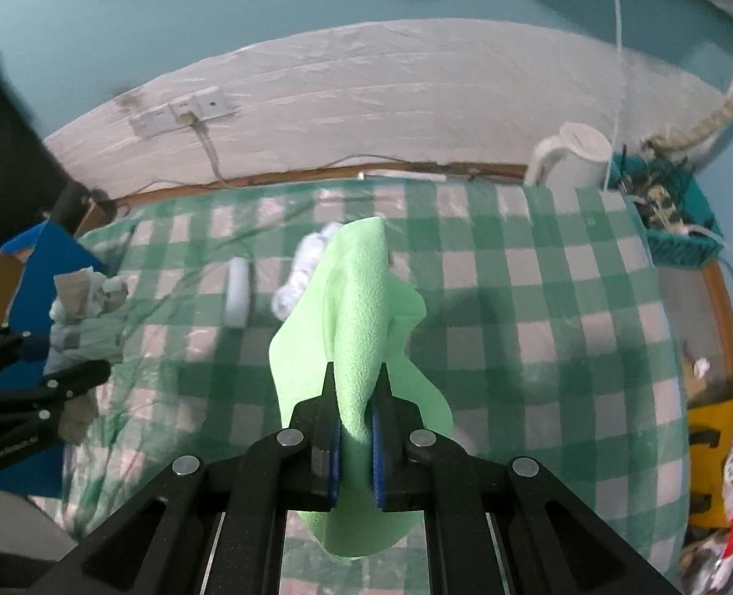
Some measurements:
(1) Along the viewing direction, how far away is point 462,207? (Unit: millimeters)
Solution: 297mm
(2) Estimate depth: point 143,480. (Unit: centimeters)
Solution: 22.0cm
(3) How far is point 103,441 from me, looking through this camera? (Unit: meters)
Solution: 0.231m
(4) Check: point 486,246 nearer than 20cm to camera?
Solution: No
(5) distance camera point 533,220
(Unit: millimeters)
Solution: 284mm
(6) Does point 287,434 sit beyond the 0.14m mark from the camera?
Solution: No
